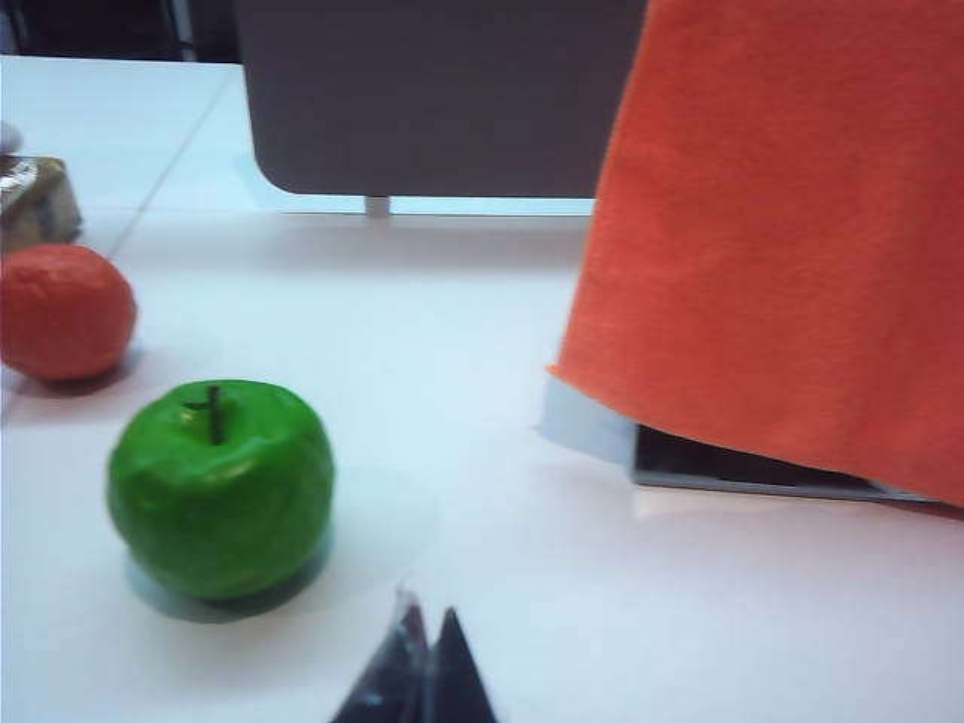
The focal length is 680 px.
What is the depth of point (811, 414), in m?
0.319
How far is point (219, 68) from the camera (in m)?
1.110
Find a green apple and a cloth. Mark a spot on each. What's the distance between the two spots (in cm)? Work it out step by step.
Green apple: at (222, 485), depth ≈ 22.4 cm
Cloth: at (784, 256), depth ≈ 30.7 cm
Offset in the image plane ≈ 23.5 cm
Depth offset = 30.7 - 22.4 = 8.3 cm
Straight-line distance = √(offset in the image plane² + depth offset²) = √(23.5² + 8.3²) = 24.9 cm
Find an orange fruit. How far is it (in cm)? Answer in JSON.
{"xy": [61, 311], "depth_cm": 33.8}
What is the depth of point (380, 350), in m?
0.430
